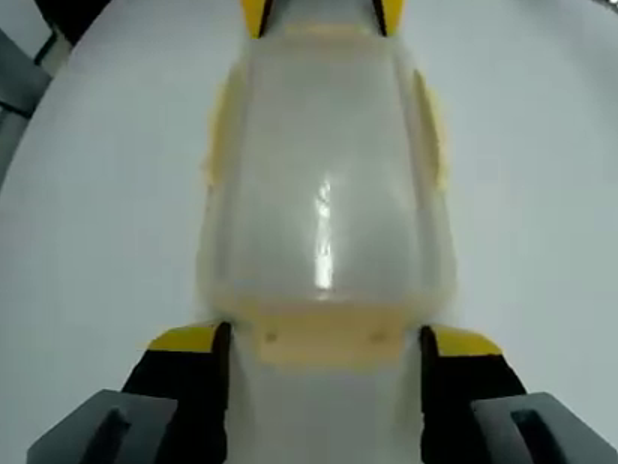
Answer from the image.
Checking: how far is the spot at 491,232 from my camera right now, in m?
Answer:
0.140 metres.
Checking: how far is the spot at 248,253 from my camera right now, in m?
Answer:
0.141 metres.
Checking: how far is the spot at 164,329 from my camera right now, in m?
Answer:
0.129 metres.
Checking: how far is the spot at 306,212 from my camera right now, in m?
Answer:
0.147 metres.
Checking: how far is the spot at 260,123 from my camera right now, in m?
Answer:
0.165 metres.
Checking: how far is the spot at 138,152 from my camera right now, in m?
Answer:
0.162 metres.
